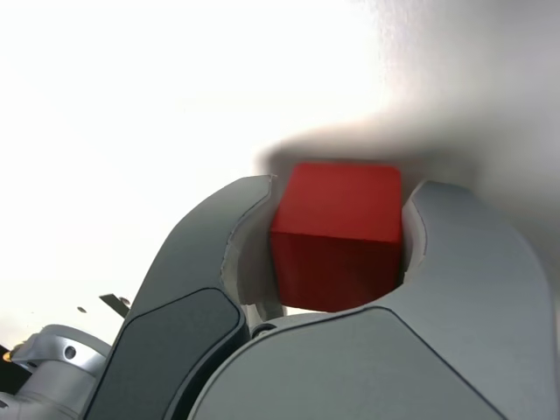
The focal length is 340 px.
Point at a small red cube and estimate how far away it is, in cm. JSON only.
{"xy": [337, 231], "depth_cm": 10.1}
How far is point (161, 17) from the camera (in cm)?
12.1
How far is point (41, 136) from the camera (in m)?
0.17
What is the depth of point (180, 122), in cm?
14.7
